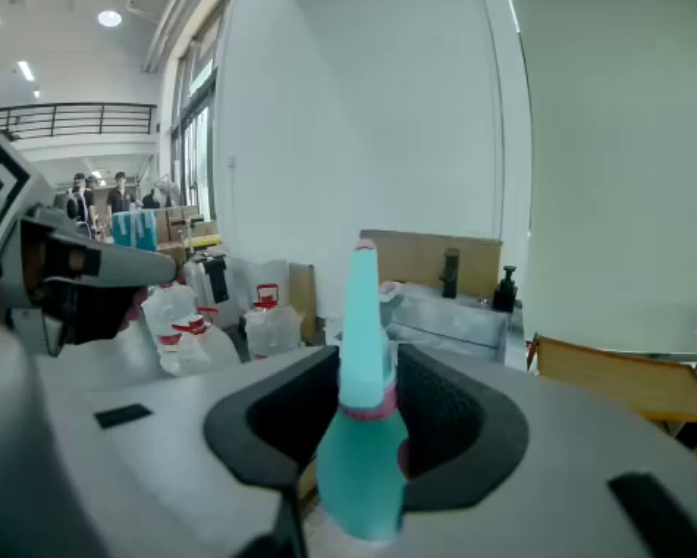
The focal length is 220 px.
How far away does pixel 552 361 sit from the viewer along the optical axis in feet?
1.67

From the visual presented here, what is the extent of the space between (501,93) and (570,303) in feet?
2.87

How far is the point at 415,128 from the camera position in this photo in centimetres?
70.6

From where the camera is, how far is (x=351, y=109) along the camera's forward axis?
83.5 centimetres

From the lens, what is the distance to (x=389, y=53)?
63.9 cm

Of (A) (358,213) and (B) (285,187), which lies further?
(B) (285,187)

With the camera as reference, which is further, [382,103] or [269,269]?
[269,269]

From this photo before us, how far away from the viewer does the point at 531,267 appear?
73.1 centimetres

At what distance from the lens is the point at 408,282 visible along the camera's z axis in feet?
2.98

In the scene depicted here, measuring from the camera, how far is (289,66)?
95.6cm

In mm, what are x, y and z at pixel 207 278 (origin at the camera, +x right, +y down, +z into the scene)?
(-768, 15, 1135)

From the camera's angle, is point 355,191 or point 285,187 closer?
point 355,191

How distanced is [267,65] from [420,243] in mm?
1545

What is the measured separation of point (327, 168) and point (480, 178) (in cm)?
70.9

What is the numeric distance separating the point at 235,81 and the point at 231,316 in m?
1.80

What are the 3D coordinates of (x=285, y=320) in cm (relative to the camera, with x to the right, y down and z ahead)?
(-29.6, 19.9, 104.6)

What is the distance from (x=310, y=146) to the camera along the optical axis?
1.03m

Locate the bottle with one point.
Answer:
[363, 436]
